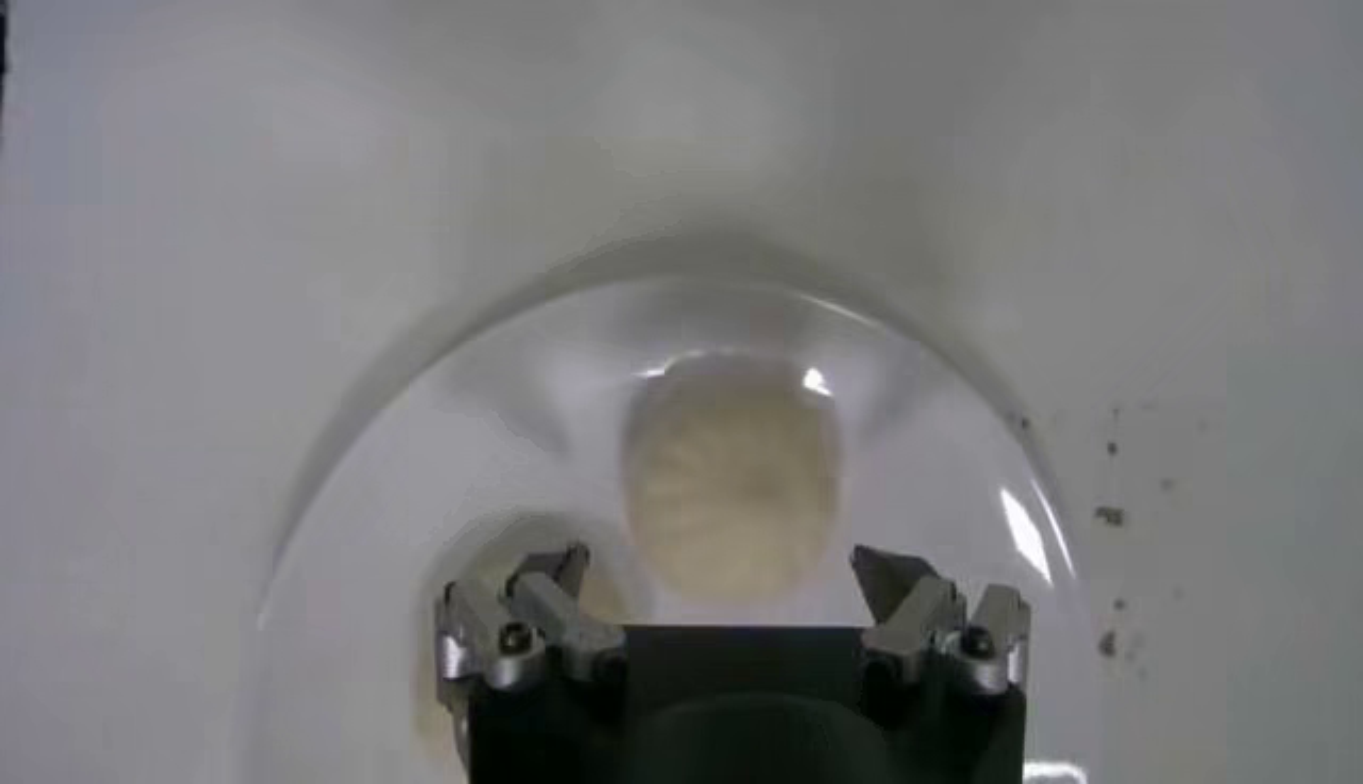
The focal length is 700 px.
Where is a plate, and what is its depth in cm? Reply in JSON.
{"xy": [490, 450], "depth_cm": 25.9}
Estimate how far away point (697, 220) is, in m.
0.286
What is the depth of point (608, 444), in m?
0.269
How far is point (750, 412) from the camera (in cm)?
26.7
